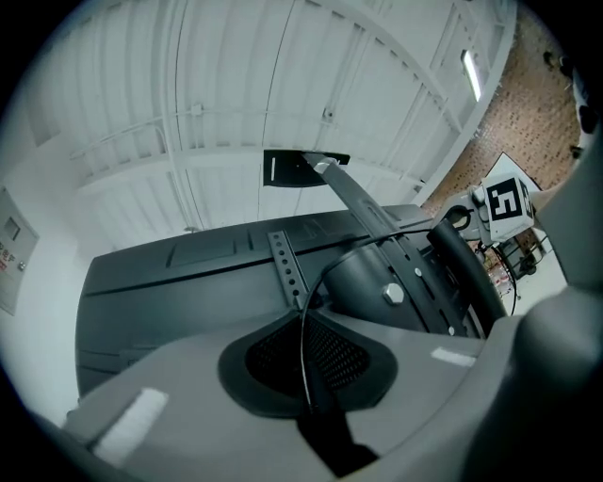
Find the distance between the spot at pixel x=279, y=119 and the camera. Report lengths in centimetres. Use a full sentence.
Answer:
Relative to the camera, the spot at pixel x=279, y=119 sits at a depth of 104.2 cm.
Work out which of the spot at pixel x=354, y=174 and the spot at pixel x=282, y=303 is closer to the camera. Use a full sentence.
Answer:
Comparing how far the spot at pixel x=354, y=174 and the spot at pixel x=282, y=303 are from the camera, the nearer is the spot at pixel x=282, y=303.
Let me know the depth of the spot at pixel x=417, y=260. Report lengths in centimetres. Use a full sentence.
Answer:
The distance between the lens and the spot at pixel x=417, y=260 is 15.4 cm.
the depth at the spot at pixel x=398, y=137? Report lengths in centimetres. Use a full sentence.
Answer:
The camera sees the spot at pixel x=398, y=137 at a depth of 155.3 cm.
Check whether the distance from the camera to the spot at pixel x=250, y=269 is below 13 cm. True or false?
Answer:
false
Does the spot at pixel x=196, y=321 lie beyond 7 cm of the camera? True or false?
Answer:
true
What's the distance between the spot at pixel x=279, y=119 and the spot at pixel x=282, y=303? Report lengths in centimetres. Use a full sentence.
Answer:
From the spot at pixel x=279, y=119 to the spot at pixel x=282, y=303 it is 148.6 cm.
